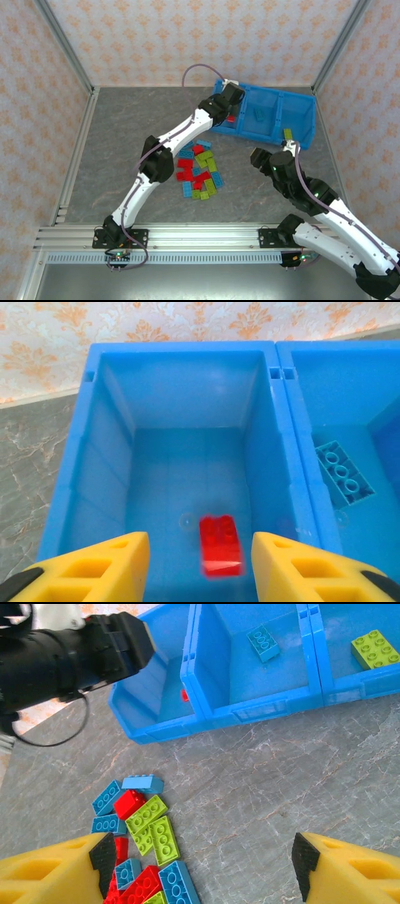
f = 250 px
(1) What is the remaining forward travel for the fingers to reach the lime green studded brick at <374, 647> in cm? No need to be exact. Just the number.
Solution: 26
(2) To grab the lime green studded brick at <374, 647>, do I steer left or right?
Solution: right
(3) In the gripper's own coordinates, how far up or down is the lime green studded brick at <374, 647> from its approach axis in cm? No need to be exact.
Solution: up: 6
